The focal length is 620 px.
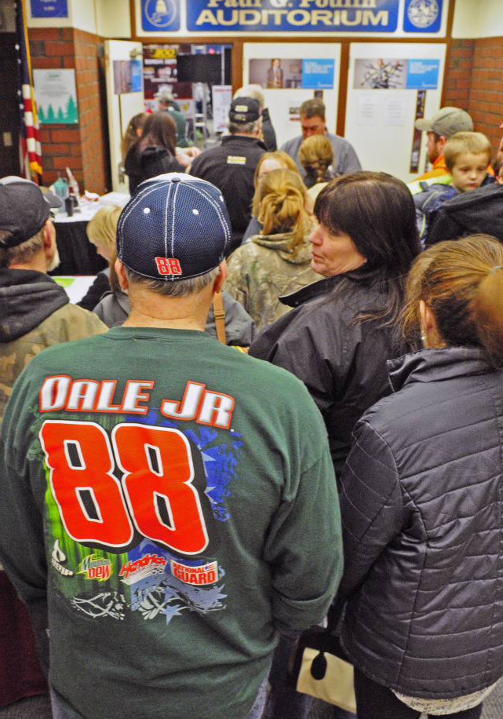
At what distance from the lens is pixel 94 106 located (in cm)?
572

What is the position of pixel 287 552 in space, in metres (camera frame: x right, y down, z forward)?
(0.06, 0.31, 0.98)

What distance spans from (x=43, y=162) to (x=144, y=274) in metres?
4.54

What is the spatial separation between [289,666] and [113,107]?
550 cm

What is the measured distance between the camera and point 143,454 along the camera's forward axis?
90 cm

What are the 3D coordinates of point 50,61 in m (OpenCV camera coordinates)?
(-1.51, -2.24, 4.73)

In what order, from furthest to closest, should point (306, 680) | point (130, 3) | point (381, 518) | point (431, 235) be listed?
1. point (130, 3)
2. point (431, 235)
3. point (306, 680)
4. point (381, 518)

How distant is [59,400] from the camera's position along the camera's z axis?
92 centimetres

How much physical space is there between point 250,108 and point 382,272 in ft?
8.65

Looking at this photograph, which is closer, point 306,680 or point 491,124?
point 306,680

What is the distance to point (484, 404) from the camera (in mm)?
1096

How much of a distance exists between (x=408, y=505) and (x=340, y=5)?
22.8 ft

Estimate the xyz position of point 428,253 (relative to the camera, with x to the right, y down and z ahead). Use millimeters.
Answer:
(360, -215, 1271)

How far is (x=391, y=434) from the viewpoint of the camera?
109 cm

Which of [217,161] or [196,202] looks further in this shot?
[217,161]

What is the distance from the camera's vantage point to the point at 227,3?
663 centimetres

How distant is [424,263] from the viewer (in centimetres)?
124

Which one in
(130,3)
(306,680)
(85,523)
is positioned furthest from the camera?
(130,3)

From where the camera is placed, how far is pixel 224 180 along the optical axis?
3547 mm

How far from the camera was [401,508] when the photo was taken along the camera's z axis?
1.09m

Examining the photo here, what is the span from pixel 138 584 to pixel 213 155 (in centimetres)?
310

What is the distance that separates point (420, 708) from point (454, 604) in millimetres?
255

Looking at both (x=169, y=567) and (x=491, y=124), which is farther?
(x=491, y=124)
